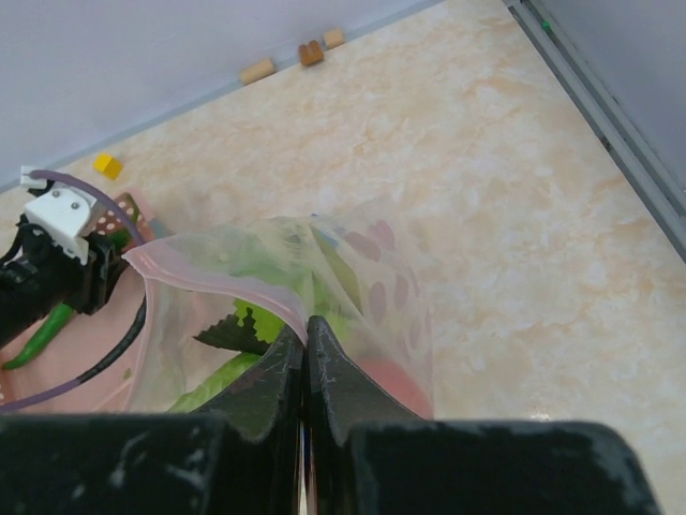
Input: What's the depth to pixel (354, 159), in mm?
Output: 565
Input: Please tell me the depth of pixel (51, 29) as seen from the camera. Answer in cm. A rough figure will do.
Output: 54
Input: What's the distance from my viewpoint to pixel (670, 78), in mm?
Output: 466
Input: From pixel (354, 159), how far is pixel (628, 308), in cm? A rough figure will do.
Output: 33
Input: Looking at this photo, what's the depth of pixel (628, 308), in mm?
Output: 435
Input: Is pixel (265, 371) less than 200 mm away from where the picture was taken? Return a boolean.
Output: true
